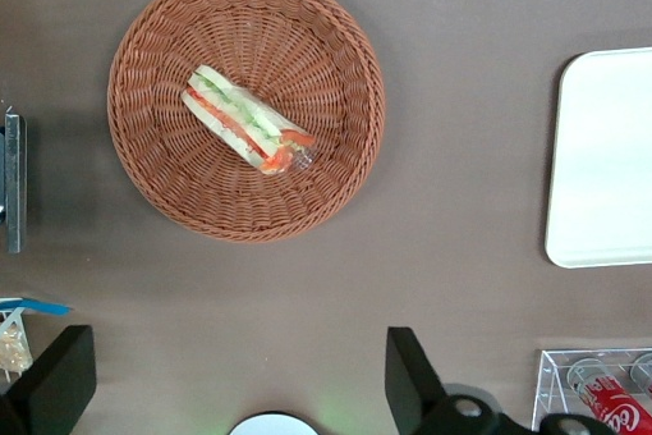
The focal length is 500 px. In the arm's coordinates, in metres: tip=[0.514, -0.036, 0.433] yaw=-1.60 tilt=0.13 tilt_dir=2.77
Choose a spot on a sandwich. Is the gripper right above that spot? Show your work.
Sandwich: pixel (247, 122)
Spot straight below the gripper: (280, 136)
Gap right in the image ~ -0.033 m
Gap up in the image ~ 0.010 m
Image right, in the arm's axes = (cos(yaw), sin(yaw)) = (cos(-1.60), sin(-1.60)) = (-0.029, -1.000)
Image up, in the arm's axes = (-sin(yaw), cos(yaw)) = (1.000, -0.029)
Move = gap right * image right + gap up * image up = -0.033 * (-0.029, -1.000) + 0.010 * (1.000, -0.029) = (0.011, 0.033) m
Goal = tip + move = (0.514, -0.036) + (0.011, 0.033) = (0.525, -0.003) m
Distance to move = sqrt(0.011**2 + 0.033**2) = 0.035 m
Lined up (within 0.02 m)? 0.035 >= 0.02, so no
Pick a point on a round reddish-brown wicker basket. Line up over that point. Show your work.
Round reddish-brown wicker basket: pixel (175, 33)
Spot straight below the gripper: (280, 136)
Gap right in the image ~ -0.117 m
Gap up in the image ~ 0.093 m
Image right, in the arm's axes = (cos(yaw), sin(yaw)) = (cos(-1.60), sin(-1.60)) = (-0.029, -1.000)
Image up, in the arm's axes = (-sin(yaw), cos(yaw)) = (1.000, -0.029)
Move = gap right * image right + gap up * image up = -0.117 * (-0.029, -1.000) + 0.093 * (1.000, -0.029) = (0.096, 0.114) m
Goal = tip + move = (0.514, -0.036) + (0.096, 0.114) = (0.610, 0.078) m
Distance to move = sqrt(0.096**2 + 0.114**2) = 0.149 m
Lined up already (within 0.02 m)? 0.149 >= 0.02, so no
